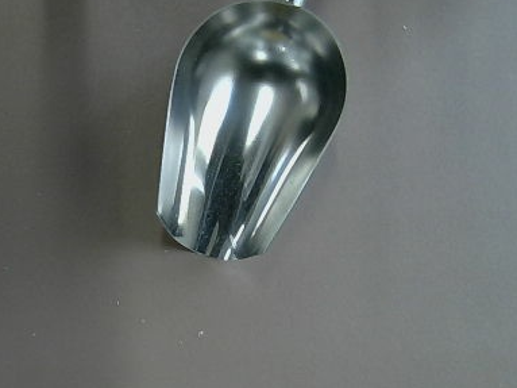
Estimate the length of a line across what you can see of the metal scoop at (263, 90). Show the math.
Actual span ~ 9.5 cm
Opposite edges: (176, 73), (341, 107)
Span in the image = sqrt((341 - 176)**2 + (107 - 73)**2) = 168 px
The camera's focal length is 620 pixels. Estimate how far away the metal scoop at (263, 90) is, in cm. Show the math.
Depth = focal length * actual span / span in the image = 620 * 9.5 / 168 = 35.1 cm
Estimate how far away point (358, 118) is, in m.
0.386
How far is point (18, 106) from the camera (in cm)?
38.9
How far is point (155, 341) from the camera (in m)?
0.379
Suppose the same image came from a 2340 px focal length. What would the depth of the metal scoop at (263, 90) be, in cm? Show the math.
Depth = focal length * actual span / span in the image = 2340 * 9.5 / 168 = 132.3 cm
